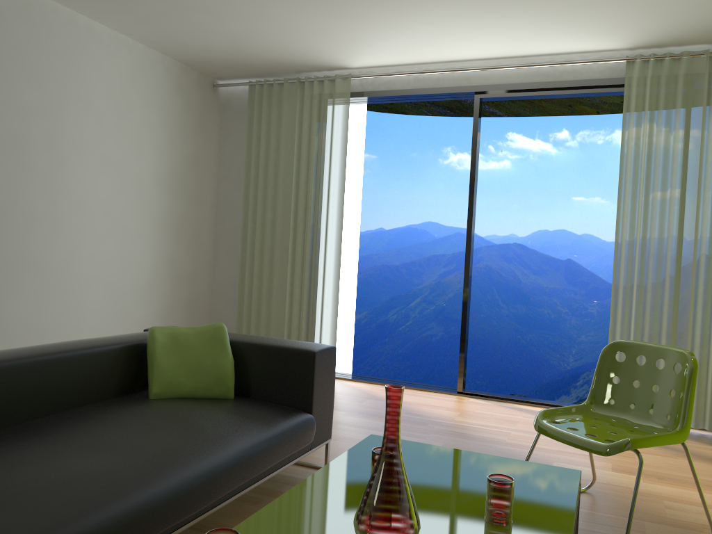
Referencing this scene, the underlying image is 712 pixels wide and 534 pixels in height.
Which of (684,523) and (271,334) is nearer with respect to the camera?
(684,523)

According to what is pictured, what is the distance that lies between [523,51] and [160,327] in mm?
3259

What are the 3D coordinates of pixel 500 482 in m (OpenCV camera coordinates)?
(0.40, 0.59, 1.70)

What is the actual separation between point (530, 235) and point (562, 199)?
79cm

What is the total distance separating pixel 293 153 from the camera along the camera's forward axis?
5.36m

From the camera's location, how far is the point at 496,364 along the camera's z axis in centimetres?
1091

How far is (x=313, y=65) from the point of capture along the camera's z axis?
16.8 feet

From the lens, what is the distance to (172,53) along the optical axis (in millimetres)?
5033

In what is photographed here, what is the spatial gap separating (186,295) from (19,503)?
3962 mm

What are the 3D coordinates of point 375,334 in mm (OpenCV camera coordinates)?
(345, 1212, 11140)

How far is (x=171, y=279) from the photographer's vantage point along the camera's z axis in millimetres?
5317

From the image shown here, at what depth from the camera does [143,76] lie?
486 centimetres

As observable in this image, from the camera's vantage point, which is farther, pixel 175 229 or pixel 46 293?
pixel 175 229

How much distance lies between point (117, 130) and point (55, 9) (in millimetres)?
904

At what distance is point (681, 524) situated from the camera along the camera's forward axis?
2634mm

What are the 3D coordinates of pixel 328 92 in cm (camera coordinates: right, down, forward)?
(-23, -149, 527)

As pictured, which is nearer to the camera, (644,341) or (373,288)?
(644,341)

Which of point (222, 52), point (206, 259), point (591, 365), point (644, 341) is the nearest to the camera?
point (644, 341)

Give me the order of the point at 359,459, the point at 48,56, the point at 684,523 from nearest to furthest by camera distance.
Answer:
the point at 359,459, the point at 684,523, the point at 48,56

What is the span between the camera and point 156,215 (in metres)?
5.10

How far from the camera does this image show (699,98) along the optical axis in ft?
13.8

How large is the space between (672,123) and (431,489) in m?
3.50

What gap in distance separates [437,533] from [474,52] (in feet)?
12.5
